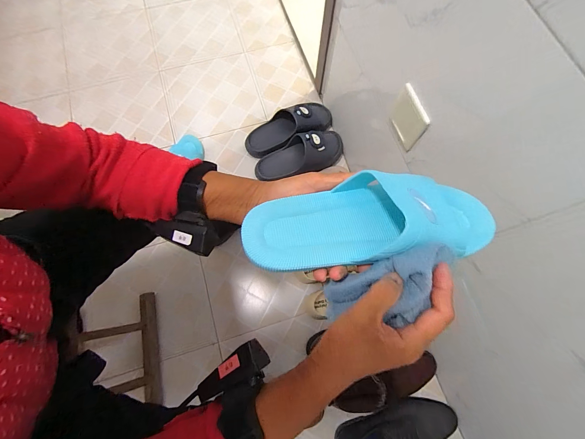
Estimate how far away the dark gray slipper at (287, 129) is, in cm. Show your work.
Edges: (245, 146), (329, 109)
True size across the line of sight: about 28.2 cm
Size in the image = sqrt((329 - 245)^2 + (146 - 109)^2) = 92 px
Focal length: about 280 px
Depth = focal length * true size / size in the image = 280 * 28.2 / 92 = 85.8 cm
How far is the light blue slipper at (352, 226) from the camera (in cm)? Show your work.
Edges: (240, 234), (490, 211)
True size across the line of sight: about 24.0 cm
Size in the image = sqrt((490 - 240)^2 + (234 - 211)^2) = 251 px
Depth = focal length * true size / size in the image = 280 * 24.0 / 251 = 26.8 cm
